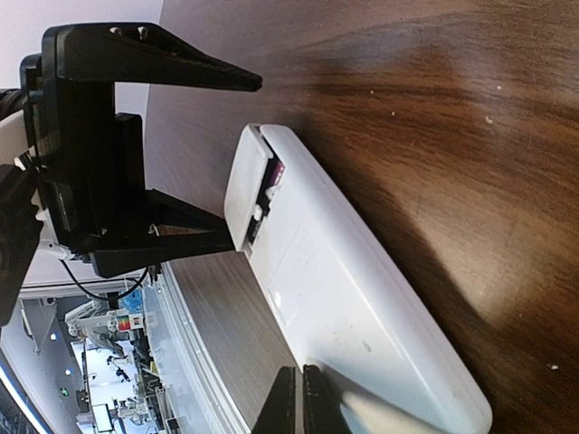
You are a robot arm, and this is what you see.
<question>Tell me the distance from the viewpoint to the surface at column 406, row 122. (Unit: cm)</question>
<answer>approximately 8.1 centimetres</answer>
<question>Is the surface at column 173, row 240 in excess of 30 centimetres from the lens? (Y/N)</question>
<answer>N</answer>
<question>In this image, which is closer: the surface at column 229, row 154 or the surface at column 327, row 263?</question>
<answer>the surface at column 327, row 263</answer>
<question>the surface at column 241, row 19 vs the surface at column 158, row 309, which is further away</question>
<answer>the surface at column 158, row 309</answer>
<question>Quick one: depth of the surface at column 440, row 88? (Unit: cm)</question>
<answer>approximately 7.1 centimetres</answer>
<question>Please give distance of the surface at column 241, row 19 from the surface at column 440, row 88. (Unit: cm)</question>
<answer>approximately 15.4 centimetres</answer>
